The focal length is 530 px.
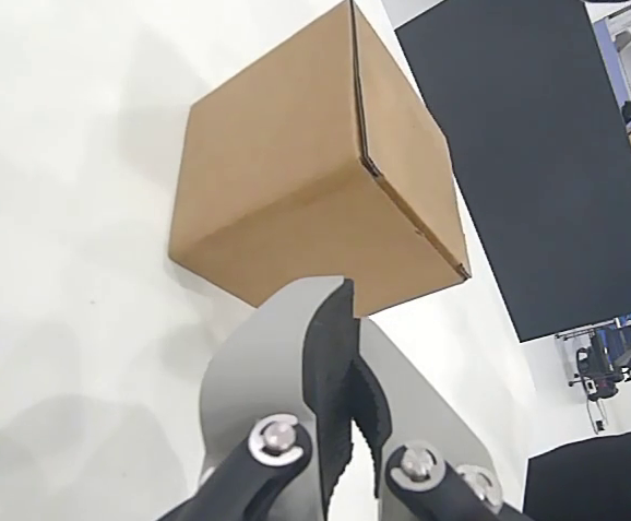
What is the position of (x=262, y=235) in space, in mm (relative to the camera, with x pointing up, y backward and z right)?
(8, -176, -17)

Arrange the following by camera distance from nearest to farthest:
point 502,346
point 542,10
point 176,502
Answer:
point 176,502
point 502,346
point 542,10

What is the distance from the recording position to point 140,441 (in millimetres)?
153

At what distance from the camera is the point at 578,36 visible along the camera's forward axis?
3.207 ft

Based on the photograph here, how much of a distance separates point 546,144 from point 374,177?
1003 millimetres

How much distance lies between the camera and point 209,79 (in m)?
0.26

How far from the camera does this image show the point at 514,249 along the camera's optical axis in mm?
1114

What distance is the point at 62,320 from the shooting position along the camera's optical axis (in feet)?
0.49

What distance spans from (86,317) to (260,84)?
104 millimetres

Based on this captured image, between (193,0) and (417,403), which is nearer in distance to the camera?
(417,403)

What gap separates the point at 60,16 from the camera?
0.640 feet

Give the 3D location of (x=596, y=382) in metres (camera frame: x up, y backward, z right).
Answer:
(-1.391, -5.690, 3.245)

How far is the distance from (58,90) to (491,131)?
1010mm

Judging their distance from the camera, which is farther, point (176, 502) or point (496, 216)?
point (496, 216)

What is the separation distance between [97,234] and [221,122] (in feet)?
0.22

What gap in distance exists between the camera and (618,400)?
582.6 cm

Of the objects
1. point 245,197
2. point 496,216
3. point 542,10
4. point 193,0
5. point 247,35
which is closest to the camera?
point 245,197

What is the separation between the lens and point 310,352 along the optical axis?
9.2 cm

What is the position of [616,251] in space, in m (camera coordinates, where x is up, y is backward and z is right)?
(0.021, -1.036, 0.615)

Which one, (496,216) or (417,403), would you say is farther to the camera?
(496,216)

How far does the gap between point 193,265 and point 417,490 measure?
13.7 centimetres

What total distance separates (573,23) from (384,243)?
1.01 metres

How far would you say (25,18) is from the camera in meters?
0.18
